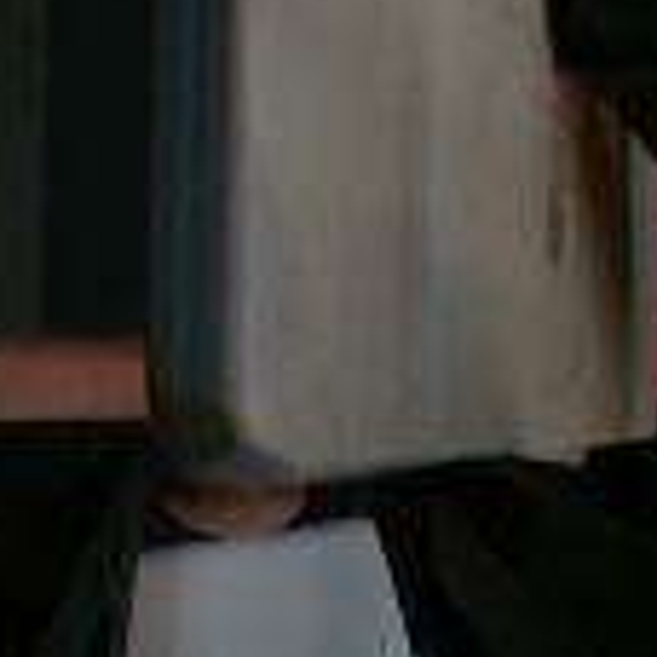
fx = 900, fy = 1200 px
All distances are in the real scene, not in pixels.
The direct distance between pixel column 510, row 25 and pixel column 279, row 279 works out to 58 millimetres.
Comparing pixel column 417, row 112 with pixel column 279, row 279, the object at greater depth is pixel column 417, row 112.
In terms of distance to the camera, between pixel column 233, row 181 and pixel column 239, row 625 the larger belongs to pixel column 239, row 625.
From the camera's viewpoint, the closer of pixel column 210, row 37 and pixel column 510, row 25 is pixel column 210, row 37.
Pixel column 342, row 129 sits 80 millimetres from the camera.
